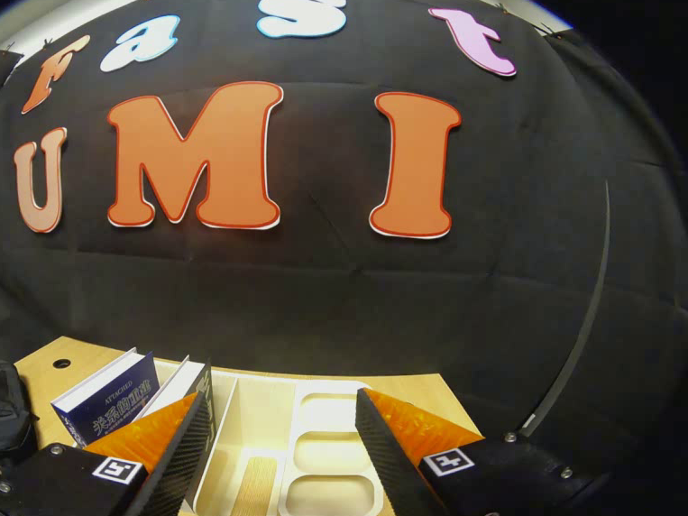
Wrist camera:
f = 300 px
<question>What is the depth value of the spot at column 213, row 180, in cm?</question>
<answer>The spot at column 213, row 180 sits about 46.5 centimeters away.</answer>
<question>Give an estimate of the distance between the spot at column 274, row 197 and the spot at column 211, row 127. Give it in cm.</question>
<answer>Best guess: 19.2 centimeters.</answer>
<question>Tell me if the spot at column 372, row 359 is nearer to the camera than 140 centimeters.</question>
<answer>Yes</answer>
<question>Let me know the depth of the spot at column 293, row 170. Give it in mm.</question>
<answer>Depth: 480 millimeters.</answer>
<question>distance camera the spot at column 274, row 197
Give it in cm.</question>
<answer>Maybe 48.9 centimeters.</answer>
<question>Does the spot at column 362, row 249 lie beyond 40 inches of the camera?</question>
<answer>No</answer>
